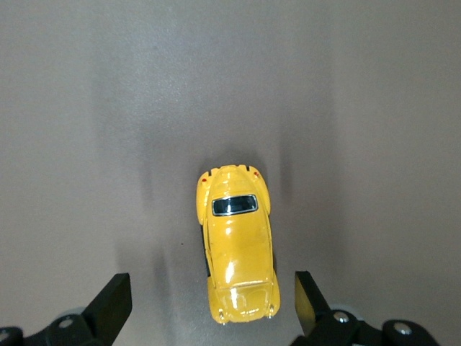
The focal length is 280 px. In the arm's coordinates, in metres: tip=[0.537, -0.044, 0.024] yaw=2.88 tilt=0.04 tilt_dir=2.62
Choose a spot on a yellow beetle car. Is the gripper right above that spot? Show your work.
Yellow beetle car: pixel (233, 194)
Where the gripper would land: (214, 270)
Gap right in the image ~ 0.013 m
Gap up in the image ~ 0.045 m
Image right, in the arm's axes = (cos(yaw), sin(yaw)) = (cos(2.88), sin(2.88)) = (-0.966, 0.259)
Image up, in the arm's axes = (-sin(yaw), cos(yaw)) = (-0.259, -0.966)
Move = gap right * image right + gap up * image up = 0.013 * (-0.966, 0.259) + 0.045 * (-0.259, -0.966) = (-0.024, -0.040) m
Target = tip + move = (0.537, -0.044) + (-0.024, -0.040) = (0.513, -0.084) m
Distance to move = sqrt((-0.024)**2 + (-0.040)**2) = 0.047 m
Lined up (within 0.02 m)? 0.047 >= 0.02, so no
